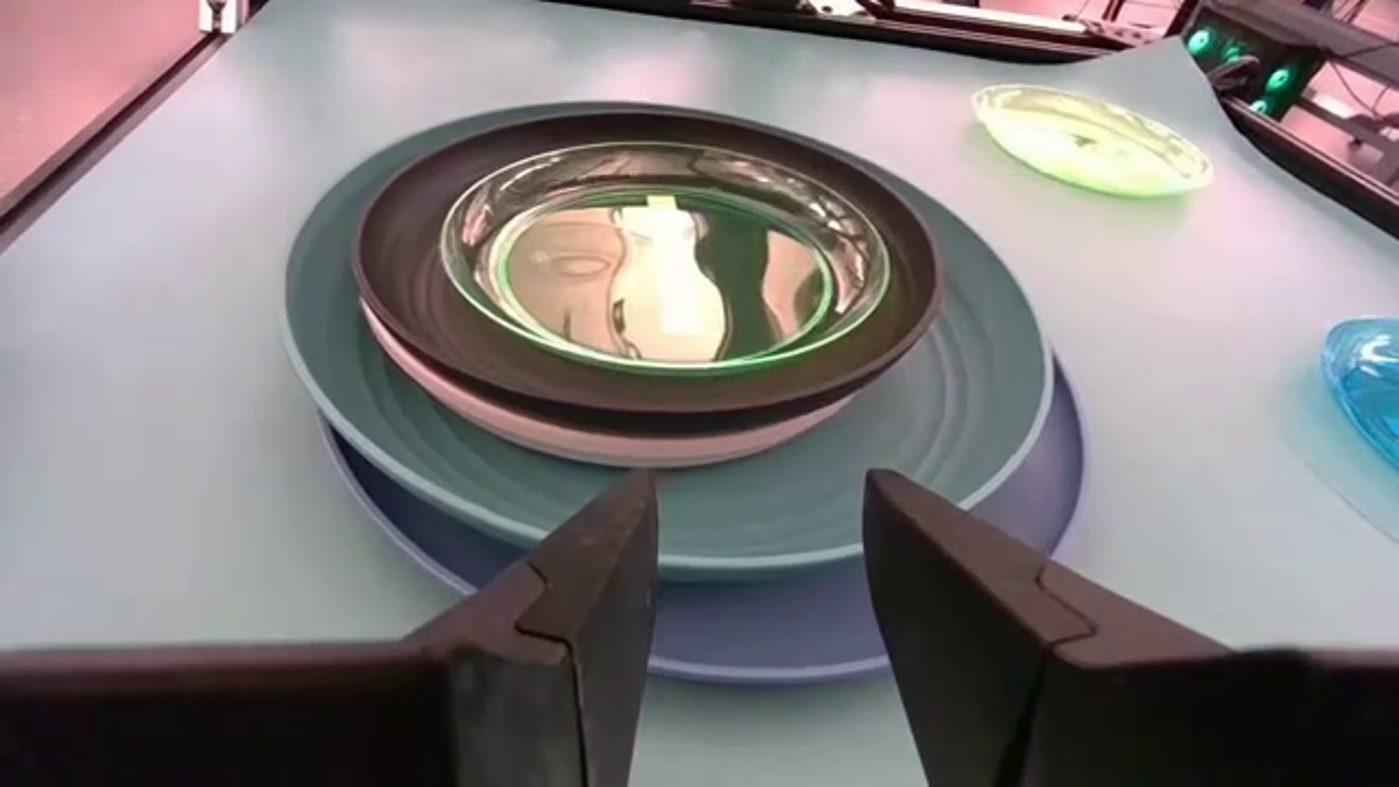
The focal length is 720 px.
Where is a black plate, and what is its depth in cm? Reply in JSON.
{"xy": [580, 394], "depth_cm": 19.2}
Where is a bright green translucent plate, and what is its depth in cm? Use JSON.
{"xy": [1085, 141], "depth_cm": 49.0}
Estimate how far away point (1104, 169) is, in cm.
46.2
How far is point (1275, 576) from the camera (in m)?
0.244
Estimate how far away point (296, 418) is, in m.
0.234
